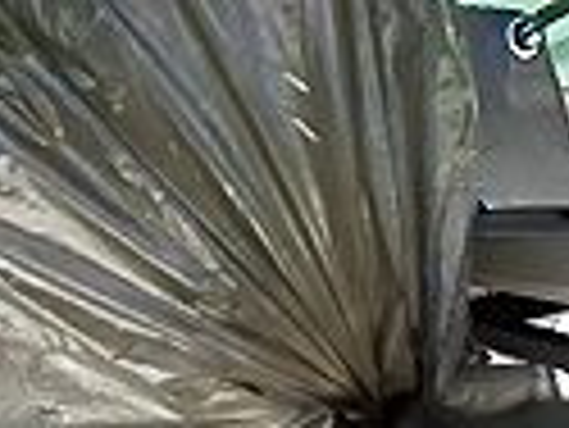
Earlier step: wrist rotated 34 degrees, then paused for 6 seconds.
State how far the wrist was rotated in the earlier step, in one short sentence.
The wrist was rotated 34 degrees.
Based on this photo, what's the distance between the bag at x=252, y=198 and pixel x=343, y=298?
4.4 centimetres
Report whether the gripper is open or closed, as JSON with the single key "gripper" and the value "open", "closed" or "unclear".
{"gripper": "unclear"}
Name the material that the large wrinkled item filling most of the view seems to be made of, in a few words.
Thin, shiny plastic film
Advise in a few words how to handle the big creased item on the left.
Grip the gathered part gently; avoid tearing
